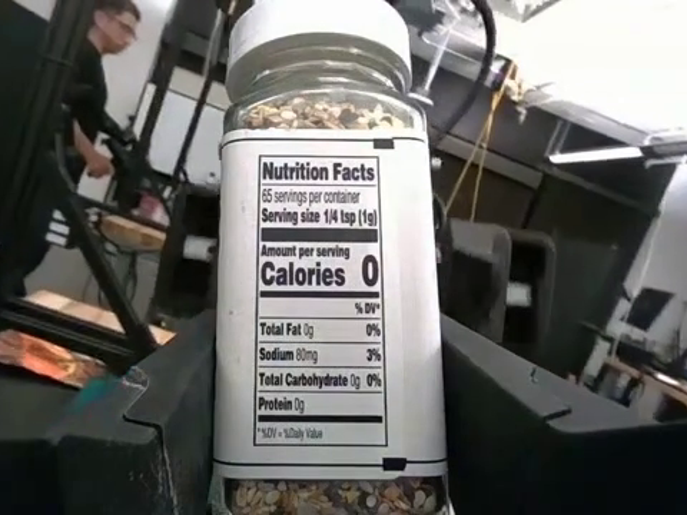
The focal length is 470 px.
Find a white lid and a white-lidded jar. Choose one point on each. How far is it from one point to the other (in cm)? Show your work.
White lid: at (301, 23), depth ≈ 9.5 cm
White-lidded jar: at (329, 448), depth ≈ 7.9 cm
Offset in the image plane ≈ 8.1 cm
Depth offset = 9.5 − 7.9 = 1.6 cm
Straight-line distance = √(offset in the image plane² + depth offset²) = √(8.1² + 1.6²) = 8.3 cm
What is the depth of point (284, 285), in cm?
8.5
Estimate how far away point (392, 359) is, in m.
0.082
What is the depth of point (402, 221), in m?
0.087
